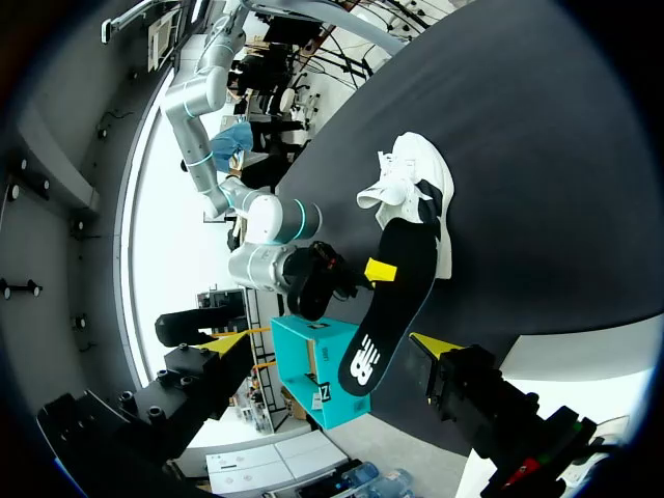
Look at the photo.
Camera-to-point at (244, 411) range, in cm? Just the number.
264
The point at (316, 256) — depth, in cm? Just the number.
32
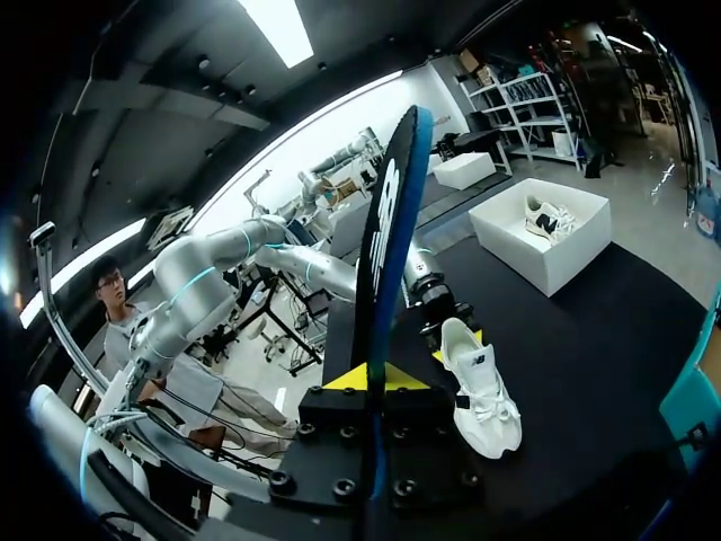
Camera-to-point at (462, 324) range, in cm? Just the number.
45
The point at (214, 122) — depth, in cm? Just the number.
266
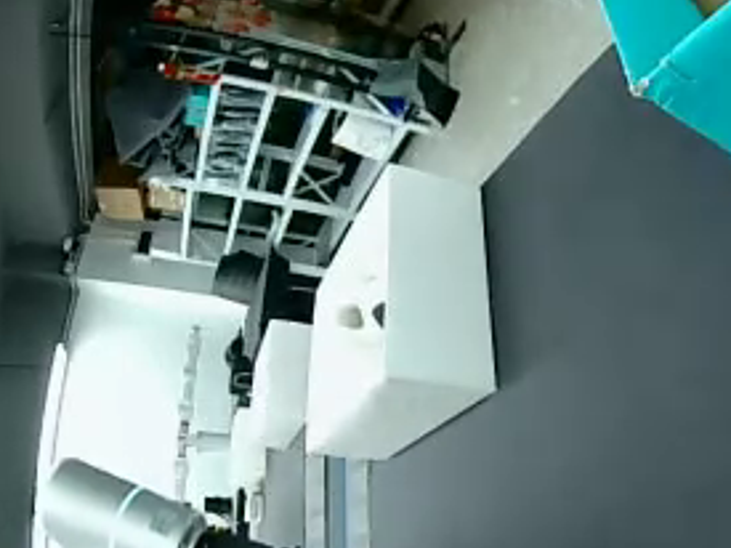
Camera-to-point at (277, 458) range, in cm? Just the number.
205
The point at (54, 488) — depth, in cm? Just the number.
52
